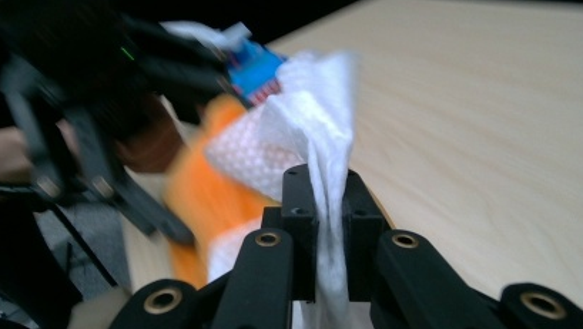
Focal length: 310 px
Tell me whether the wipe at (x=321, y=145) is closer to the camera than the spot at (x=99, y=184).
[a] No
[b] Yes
b
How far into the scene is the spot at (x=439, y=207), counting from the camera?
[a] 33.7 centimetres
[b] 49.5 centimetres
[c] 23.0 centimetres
c
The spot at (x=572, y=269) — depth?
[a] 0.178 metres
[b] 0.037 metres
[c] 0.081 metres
a
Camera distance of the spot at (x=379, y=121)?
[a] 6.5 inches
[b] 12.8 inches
b
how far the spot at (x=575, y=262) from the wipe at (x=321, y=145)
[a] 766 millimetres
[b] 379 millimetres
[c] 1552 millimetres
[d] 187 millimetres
d
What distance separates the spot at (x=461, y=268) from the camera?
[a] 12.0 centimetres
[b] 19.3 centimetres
b
